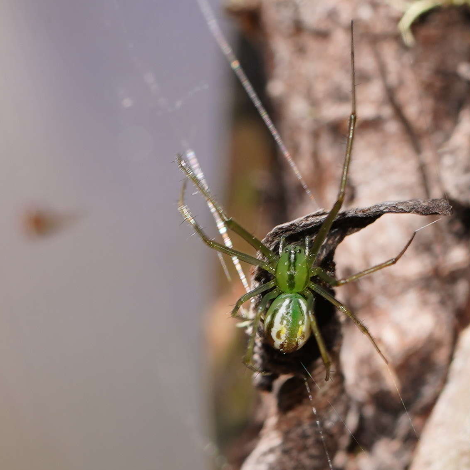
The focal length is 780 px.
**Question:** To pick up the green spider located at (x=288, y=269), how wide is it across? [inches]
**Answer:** 0.4 in

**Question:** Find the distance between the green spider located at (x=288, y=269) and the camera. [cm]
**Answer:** 4.1 cm

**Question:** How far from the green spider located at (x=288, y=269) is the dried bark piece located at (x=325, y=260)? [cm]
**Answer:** 0.2 cm

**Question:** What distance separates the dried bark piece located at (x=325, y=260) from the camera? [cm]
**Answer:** 4.1 cm

